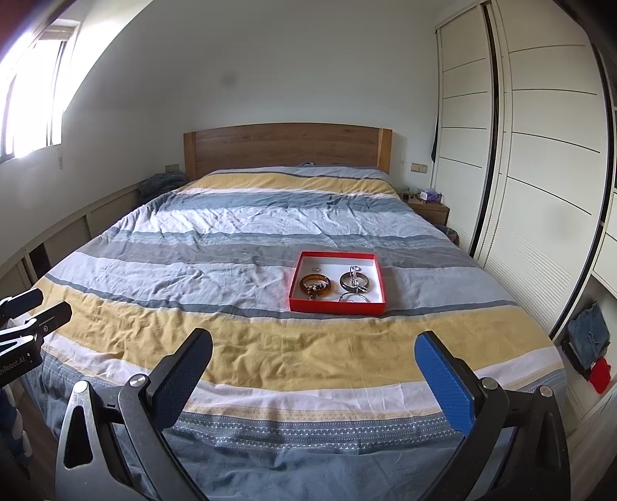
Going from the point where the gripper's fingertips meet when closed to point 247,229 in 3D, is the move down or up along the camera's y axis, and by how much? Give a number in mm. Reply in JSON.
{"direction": "up", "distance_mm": 172}

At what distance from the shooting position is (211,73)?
4.984 ft

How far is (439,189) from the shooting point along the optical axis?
1.962 m

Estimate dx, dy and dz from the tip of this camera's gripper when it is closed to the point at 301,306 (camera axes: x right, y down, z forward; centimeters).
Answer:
(-2.7, 5.7, 37.3)

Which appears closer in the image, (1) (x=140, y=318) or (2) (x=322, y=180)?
(1) (x=140, y=318)

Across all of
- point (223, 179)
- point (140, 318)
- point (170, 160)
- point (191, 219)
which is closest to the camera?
point (140, 318)

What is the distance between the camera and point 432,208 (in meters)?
1.815

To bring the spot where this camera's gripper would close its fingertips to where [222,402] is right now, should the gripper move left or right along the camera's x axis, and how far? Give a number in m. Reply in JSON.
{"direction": "left", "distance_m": 0.140}

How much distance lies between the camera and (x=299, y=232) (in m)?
0.902

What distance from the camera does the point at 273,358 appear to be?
15.49 inches

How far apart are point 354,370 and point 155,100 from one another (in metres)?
2.702

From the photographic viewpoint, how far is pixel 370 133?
1.816 m

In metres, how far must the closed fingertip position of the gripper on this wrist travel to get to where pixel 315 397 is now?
0.258

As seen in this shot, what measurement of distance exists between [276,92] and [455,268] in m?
1.966

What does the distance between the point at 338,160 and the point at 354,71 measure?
0.889 m

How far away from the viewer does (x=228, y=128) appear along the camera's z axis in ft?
5.781

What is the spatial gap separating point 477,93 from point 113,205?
119.40 inches

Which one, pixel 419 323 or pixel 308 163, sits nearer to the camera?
pixel 419 323

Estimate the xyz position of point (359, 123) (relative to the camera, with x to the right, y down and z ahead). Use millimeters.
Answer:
(406, -1232, 1821)

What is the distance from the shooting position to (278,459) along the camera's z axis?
0.760 feet

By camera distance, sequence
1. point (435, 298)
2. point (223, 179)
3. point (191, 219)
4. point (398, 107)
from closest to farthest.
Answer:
point (435, 298) < point (191, 219) < point (223, 179) < point (398, 107)

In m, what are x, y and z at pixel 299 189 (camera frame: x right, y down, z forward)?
(-0.096, -0.497, 1.552)

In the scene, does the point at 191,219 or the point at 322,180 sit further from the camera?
the point at 322,180

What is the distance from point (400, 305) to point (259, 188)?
1308 millimetres

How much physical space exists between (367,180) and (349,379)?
5.100ft

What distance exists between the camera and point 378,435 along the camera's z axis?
10.02 inches

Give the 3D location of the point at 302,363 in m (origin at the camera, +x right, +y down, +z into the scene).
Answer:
(-0.019, 0.175, 0.387)
